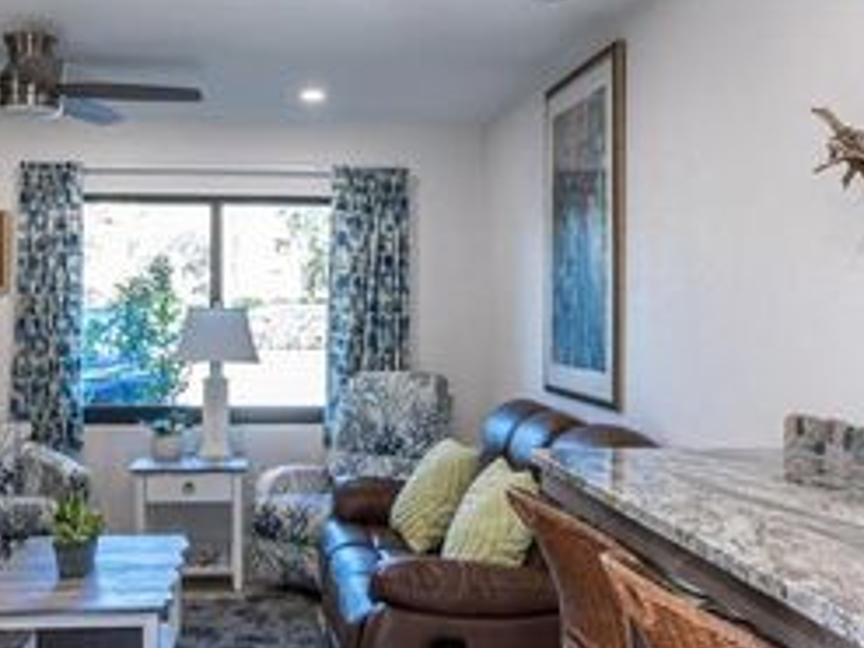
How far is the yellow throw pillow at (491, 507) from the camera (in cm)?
361.9
